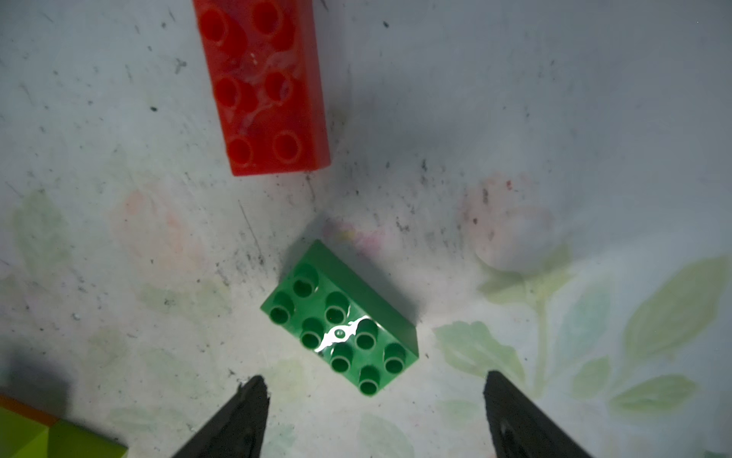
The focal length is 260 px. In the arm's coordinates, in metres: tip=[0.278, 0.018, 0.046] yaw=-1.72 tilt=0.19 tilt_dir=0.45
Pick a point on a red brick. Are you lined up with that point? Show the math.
Red brick: at (265, 91)
Spot straight below the gripper: (374, 352)
Error right in the image ≈ -0.034 m
Error up in the image ≈ 0.093 m
Image right, in the arm's axes = (cos(yaw), sin(yaw)) = (cos(-1.72), sin(-1.72)) = (-0.149, -0.989)
Image up, in the arm's axes = (-sin(yaw), cos(yaw)) = (0.989, -0.149)
Move = error right × image right + error up × image up = -0.034 × (-0.149, -0.989) + 0.093 × (0.989, -0.149) = (0.097, 0.020) m
Target = tip + move = (0.278, 0.018) + (0.097, 0.020) = (0.375, 0.038) m
Distance to move = √(0.097² + 0.020²) = 0.099 m
Lined up (within 0.02 m)? 0.099 ≥ 0.02, so no
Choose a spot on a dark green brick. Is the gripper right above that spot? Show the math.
Dark green brick: at (341, 320)
Spot straight below the gripper: (374, 352)
Error right in the image ≈ -0.013 m
Error up in the image ≈ 0.016 m
Image right, in the arm's axes = (cos(yaw), sin(yaw)) = (cos(-1.72), sin(-1.72)) = (-0.149, -0.989)
Image up, in the arm's axes = (-sin(yaw), cos(yaw)) = (0.989, -0.149)
Move = error right × image right + error up × image up = -0.013 × (-0.149, -0.989) + 0.016 × (0.989, -0.149) = (0.018, 0.010) m
Target = tip + move = (0.278, 0.018) + (0.018, 0.010) = (0.296, 0.028) m
Distance to move = √(0.018² + 0.010²) = 0.021 m
Lined up (within 0.02 m)? 0.021 ≥ 0.02, so no
